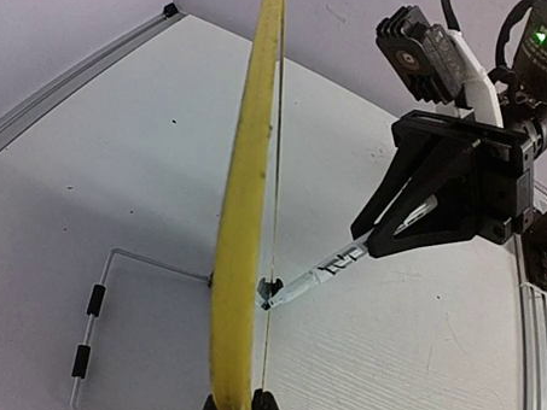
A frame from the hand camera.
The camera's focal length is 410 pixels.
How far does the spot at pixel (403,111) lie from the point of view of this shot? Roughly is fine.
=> 75 cm.
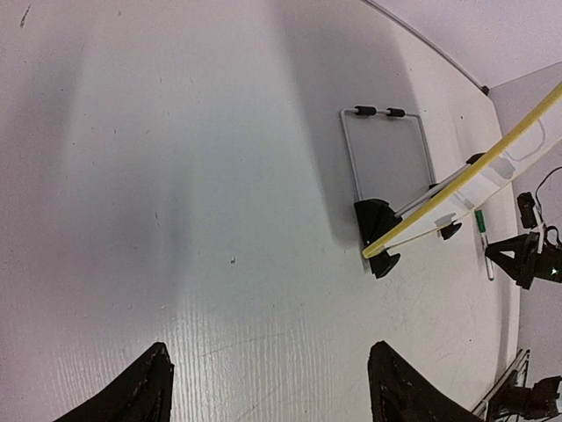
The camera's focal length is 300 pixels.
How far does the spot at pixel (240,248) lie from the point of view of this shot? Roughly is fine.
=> 22 cm.
